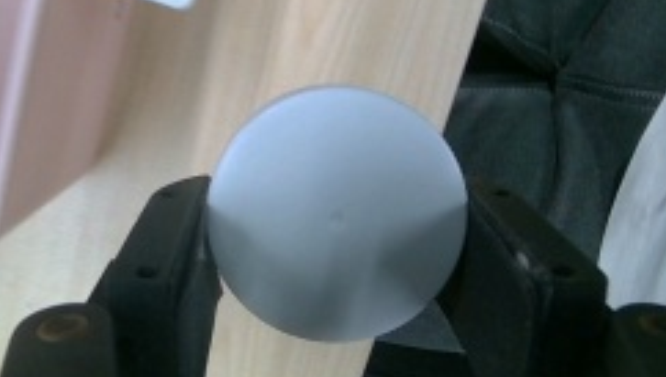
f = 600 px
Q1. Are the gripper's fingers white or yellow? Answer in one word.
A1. Black

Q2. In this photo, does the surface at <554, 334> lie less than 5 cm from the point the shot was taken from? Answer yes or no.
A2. no

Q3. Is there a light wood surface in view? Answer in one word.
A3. Yes

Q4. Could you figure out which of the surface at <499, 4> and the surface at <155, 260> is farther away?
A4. I think the surface at <499, 4>.

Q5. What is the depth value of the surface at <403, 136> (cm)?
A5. Somewhere near 9.1 cm.

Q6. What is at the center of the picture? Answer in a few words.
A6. A round, smooth gray object

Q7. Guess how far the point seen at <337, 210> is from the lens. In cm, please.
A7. I'd estimate 9.2 cm.

